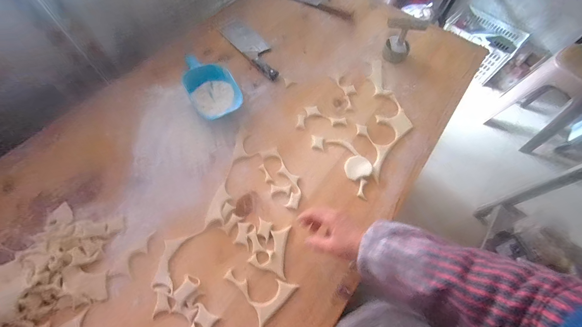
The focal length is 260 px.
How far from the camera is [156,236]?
50.9cm

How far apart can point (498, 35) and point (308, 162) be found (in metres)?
2.05

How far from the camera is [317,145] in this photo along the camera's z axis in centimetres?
62.2

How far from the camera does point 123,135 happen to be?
62.5 cm

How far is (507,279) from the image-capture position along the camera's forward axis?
0.30 meters

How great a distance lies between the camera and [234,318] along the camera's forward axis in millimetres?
460

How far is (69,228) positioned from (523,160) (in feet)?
6.81

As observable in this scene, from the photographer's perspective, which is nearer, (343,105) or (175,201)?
(175,201)

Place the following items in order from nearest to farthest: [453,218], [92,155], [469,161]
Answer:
1. [92,155]
2. [453,218]
3. [469,161]

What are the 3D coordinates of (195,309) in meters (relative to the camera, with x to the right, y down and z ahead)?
(-0.172, 0.261, 0.457)

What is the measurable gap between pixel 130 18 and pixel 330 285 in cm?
88.7

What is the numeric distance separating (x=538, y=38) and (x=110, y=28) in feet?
8.00

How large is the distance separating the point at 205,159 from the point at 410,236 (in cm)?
45.2

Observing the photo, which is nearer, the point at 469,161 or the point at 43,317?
the point at 43,317

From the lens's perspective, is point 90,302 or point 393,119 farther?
point 393,119

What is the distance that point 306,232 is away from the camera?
0.53m

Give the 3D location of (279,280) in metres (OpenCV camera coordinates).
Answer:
(-0.021, 0.223, 0.486)

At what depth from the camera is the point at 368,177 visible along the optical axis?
1.916 feet

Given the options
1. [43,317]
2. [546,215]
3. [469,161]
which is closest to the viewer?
[43,317]

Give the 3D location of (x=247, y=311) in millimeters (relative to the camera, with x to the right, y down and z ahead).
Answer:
(-80, 268, 464)

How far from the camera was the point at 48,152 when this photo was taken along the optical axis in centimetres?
61.0

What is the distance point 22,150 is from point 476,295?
3.074 ft

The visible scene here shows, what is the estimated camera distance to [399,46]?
73.8cm
